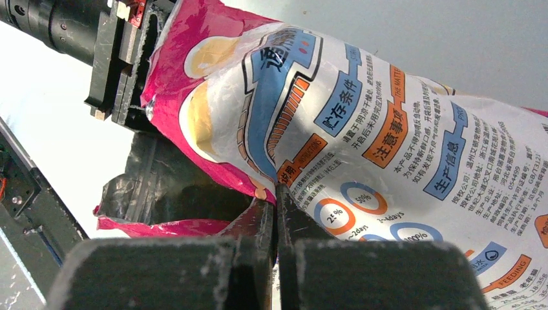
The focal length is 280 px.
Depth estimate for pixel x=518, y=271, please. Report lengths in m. about 0.144 metres
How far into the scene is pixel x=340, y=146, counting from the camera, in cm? about 12.0 centimetres
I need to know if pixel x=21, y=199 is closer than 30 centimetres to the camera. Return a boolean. false
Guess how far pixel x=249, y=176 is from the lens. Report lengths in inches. about 4.7 inches
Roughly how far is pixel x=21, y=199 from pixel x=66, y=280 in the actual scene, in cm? about 59.0 centimetres
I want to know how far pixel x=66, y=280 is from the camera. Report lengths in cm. about 3.2 centimetres
